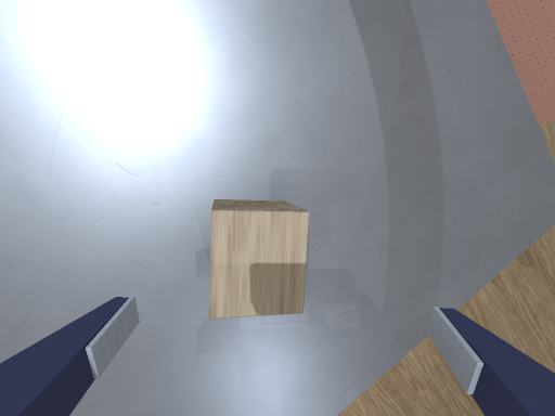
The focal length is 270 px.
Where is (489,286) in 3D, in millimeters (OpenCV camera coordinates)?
(1017, 377, 1279)

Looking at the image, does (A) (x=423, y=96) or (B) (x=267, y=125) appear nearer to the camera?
(B) (x=267, y=125)

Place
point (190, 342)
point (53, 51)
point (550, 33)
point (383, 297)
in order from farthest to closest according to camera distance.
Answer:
1. point (550, 33)
2. point (383, 297)
3. point (190, 342)
4. point (53, 51)

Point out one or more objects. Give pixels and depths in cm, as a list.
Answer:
- block (257, 258): 15.2 cm

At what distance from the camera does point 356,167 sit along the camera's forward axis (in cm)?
22.5

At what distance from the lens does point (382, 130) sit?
0.739 ft

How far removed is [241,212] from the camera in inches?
5.76

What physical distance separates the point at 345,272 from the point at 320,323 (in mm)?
51

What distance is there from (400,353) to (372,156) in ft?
0.631

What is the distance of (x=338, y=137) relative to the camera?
21.8cm

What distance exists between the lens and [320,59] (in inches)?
8.15

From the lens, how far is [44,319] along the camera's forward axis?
0.191 m

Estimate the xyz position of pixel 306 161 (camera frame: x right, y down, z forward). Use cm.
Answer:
(2.3, -3.7, 21.5)

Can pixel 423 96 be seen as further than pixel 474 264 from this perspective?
No

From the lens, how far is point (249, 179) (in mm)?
208

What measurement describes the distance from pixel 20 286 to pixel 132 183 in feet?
0.342

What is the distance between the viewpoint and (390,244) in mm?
241

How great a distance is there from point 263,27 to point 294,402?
31.4cm
